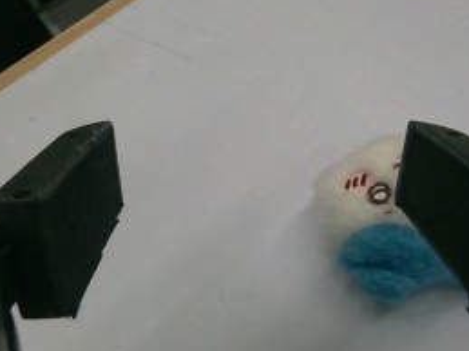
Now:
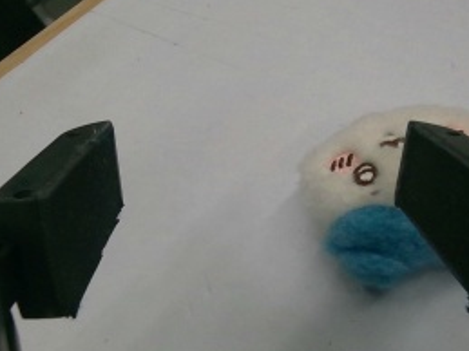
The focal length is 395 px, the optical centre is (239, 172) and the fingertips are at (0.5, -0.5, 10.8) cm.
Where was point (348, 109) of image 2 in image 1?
[359, 130]
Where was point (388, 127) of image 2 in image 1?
[400, 150]
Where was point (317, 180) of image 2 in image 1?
[332, 197]
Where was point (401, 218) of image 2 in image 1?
[413, 236]
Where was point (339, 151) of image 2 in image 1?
[354, 170]
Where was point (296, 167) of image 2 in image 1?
[310, 184]
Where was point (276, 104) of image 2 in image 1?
[288, 121]
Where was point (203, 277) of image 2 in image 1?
[212, 286]
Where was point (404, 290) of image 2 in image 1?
[414, 306]
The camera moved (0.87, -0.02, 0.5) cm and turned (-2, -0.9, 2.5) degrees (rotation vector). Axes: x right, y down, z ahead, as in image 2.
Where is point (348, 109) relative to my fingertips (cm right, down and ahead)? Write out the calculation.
Match in image 1: (359, 130)
Lens distortion: small
Corrected for the turn = (359, 130) rotated by (2, 0.9, -2.5) degrees = (364, 110)
Parallax in x = 364 − 348 = 16 px
Pixels from centre = 364 − 239 = 125 px
Depth = (focal length × move right − pixels from centre × move ahead) / parallax = (395 × 0.87 − 125 × 0.5) / 16 = (343.65 − 62.5) / 16 = 281.15 / 16 = 17.6 cm
Right of the camera = (x − centre x) × depth / focal length = (348 − 239) × 17.6 / 395 = 4.9 cm
Down from the camera = (y − centre y) × depth / focal length = (109 − 172) × 17.6 / 395 = -2.8 cm
From the fingertips = (right, down, depth) − fingertips = (4.9, -2.8, 17.6) − (0.5, -0.5, 10.8) = (4.4, -2.3, 6.8) cm
Between the fingers? no
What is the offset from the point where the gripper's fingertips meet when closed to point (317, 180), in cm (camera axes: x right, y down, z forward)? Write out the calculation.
Match in image 1: (332, 197)
Lens distortion: small
Corrected for the turn = (332, 197) rotated by (2, 0.9, -2.5) degrees = (339, 179)
Parallax in x = 339 − 317 = 22 px
Pixels from centre = 339 − 239 = 100 px
Depth = (focal length × move right − pixels from centre × move ahead) / parallax = (395 × 0.87 − 100 × 0.5) / 22 = (343.65 − 50) / 22 = 293.65 / 22 = 13.3 cm
Right of the camera = (x − centre x) × depth / focal length = (317 − 239) × 13.3 / 395 = 2.6 cm
Down from the camera = (y − centre y) × depth / focal length = (180 − 172) × 13.3 / 395 = 0.3 cm
From the fingertips = (right, down, depth) − fingertips = (2.6, 0.3, 13.3) − (0.5, -0.5, 10.8) = (2.1, 0.8, 2.5) cm
Between the fingers? no
